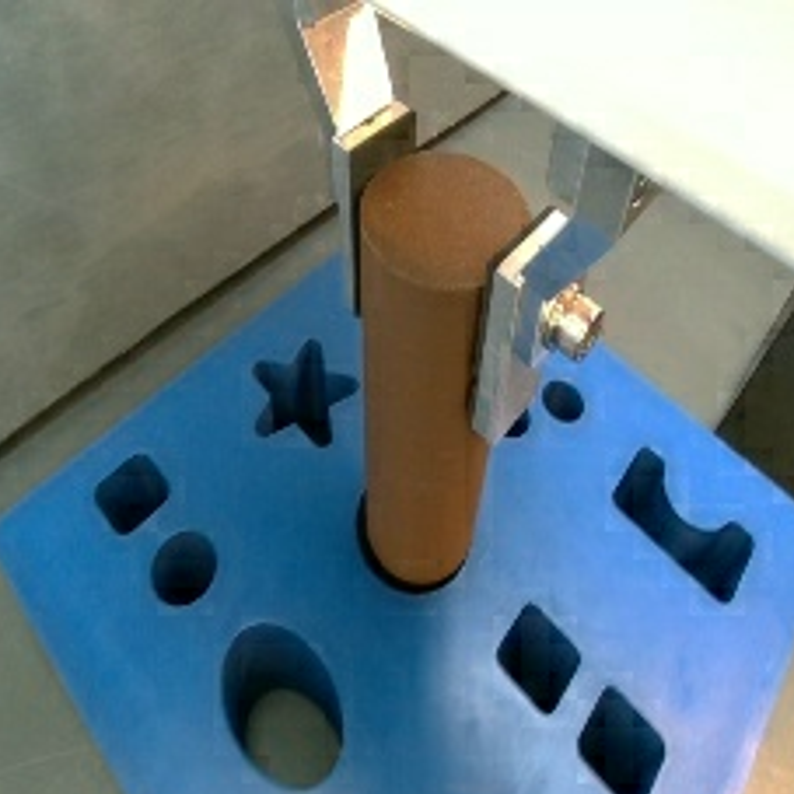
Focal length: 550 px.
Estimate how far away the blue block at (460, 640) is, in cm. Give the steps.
True size ≈ 26.3 cm
Edge pixels: (21, 503), (759, 733)
Size in pixels = √((759 − 21)² + (733 − 503)²) = 773 px
Distance from the camera = focal length × true size / size in pixels = 550 × 26.3 / 773 = 18.7 cm
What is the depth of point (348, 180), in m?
0.131
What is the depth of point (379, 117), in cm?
13.5
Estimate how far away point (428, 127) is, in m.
0.407
